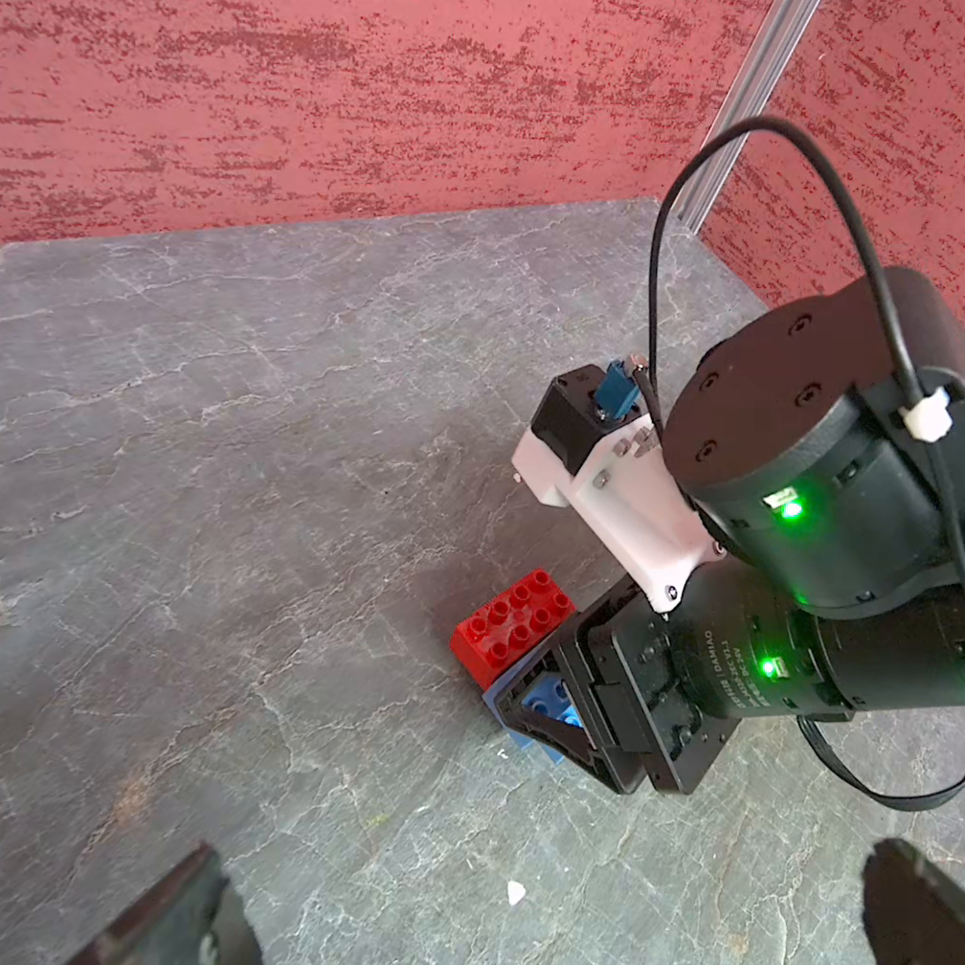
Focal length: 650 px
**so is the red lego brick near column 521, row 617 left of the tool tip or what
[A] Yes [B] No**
[A] Yes

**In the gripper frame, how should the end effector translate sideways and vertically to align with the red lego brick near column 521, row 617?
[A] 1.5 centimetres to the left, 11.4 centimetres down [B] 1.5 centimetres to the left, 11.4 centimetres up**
[A] 1.5 centimetres to the left, 11.4 centimetres down

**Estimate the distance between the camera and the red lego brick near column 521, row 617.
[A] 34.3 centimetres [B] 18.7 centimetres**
[A] 34.3 centimetres

